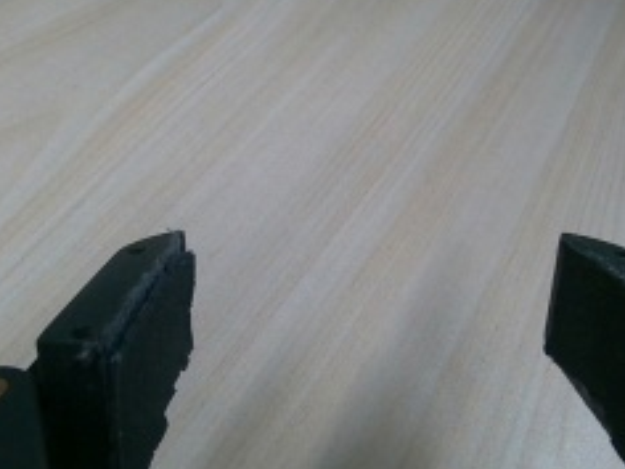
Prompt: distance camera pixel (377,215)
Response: 0.162m.

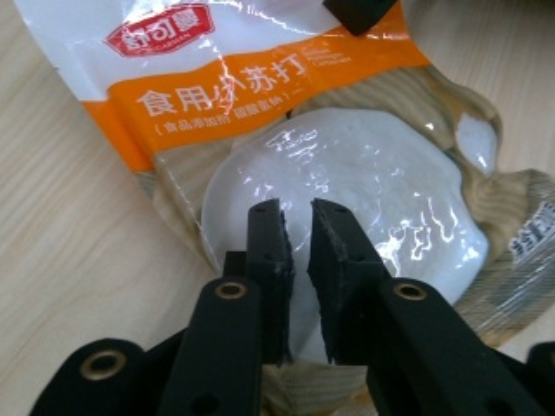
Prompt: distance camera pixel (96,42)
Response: 0.146m.

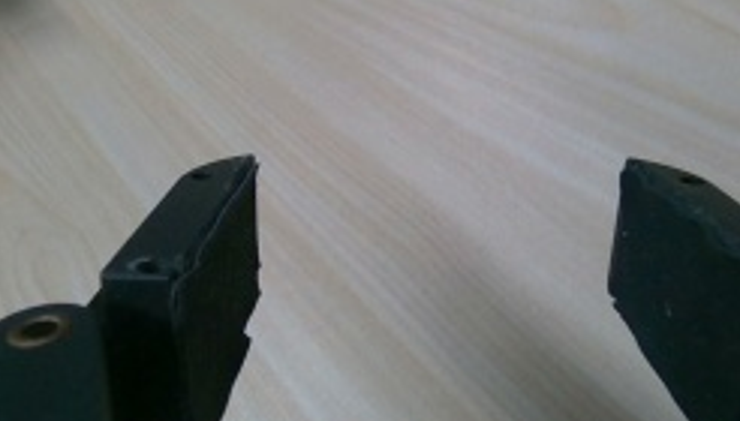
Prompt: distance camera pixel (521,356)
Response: 0.146m.

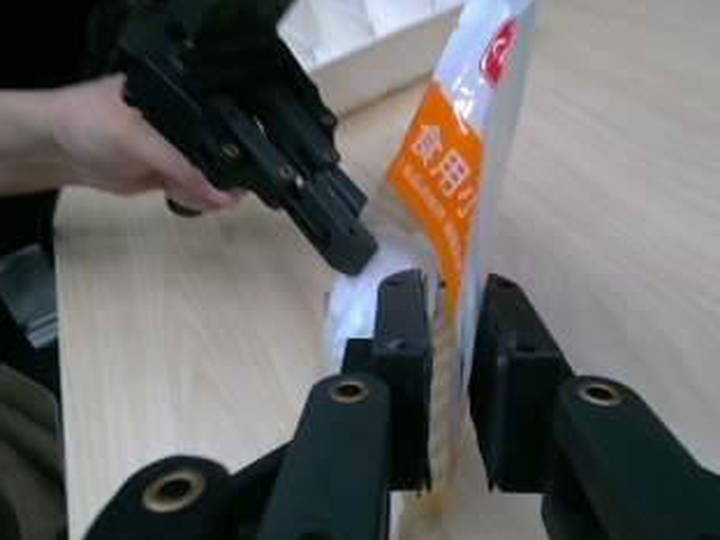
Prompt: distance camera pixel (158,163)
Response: 0.251m.

